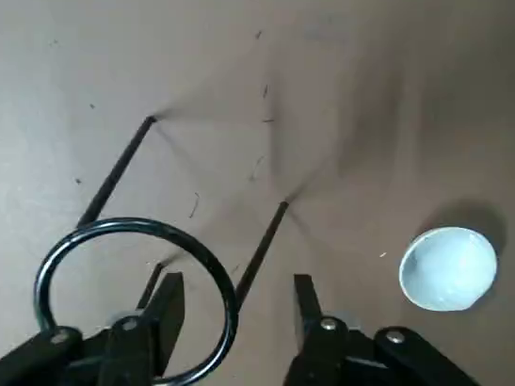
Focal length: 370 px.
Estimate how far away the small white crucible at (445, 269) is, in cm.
24.5
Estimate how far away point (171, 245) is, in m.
0.27
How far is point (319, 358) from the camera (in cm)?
8.4
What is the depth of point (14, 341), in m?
0.30
